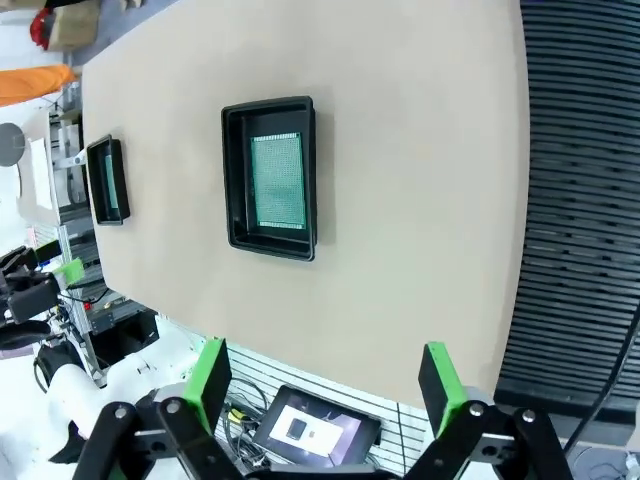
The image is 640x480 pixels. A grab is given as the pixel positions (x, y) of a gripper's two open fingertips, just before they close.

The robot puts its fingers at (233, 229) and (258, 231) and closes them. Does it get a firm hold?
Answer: No

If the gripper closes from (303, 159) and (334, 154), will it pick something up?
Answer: Yes

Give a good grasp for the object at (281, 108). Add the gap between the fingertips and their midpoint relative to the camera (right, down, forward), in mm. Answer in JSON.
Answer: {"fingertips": [[290, 230], [293, 264]], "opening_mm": 45, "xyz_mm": [-35, -4, 457]}

